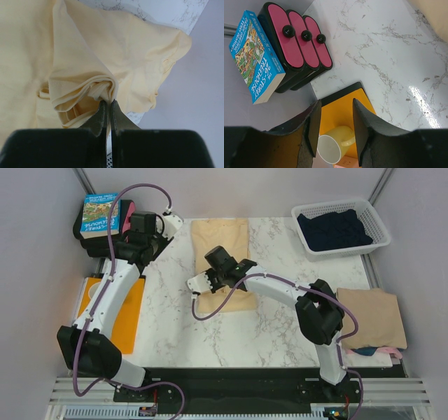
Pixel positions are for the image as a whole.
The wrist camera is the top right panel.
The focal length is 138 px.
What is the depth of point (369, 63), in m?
0.38
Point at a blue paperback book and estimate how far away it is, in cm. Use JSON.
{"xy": [255, 59], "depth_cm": 32.7}
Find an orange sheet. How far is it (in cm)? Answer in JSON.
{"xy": [343, 112], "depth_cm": 44.3}
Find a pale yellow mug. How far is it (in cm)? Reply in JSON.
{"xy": [332, 145], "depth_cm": 40.7}
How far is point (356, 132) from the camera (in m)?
0.12
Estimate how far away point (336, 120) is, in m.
0.46
